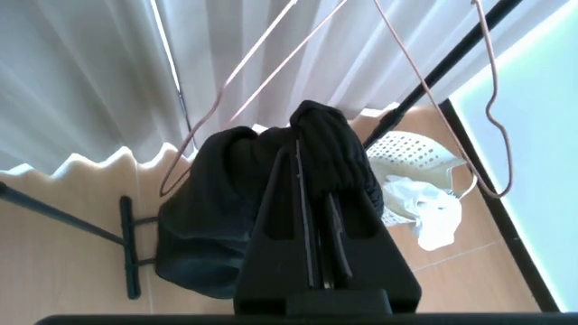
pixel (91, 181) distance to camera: 123.0 centimeters
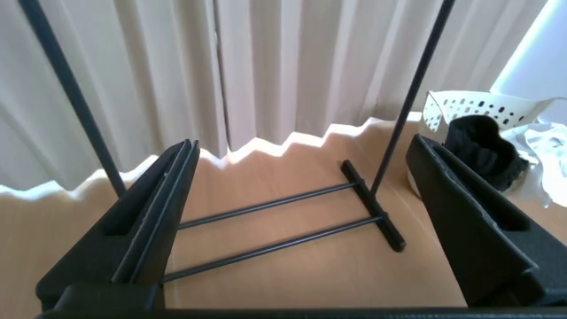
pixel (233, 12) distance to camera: 83.0 centimeters
